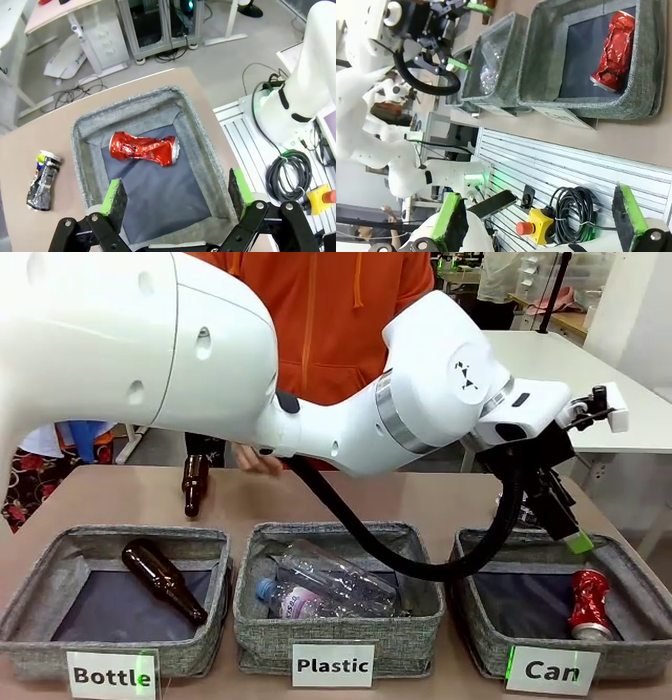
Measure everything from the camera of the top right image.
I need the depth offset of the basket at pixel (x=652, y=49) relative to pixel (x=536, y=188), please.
My estimate is -495 mm.

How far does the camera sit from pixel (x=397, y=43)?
459 mm.

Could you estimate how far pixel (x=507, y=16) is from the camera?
Around 665 mm.

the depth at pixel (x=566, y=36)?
The camera is 564 mm from pixel (x=566, y=36).

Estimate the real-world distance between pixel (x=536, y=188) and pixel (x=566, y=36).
472 mm

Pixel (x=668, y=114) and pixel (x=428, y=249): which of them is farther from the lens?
Looks like pixel (x=668, y=114).

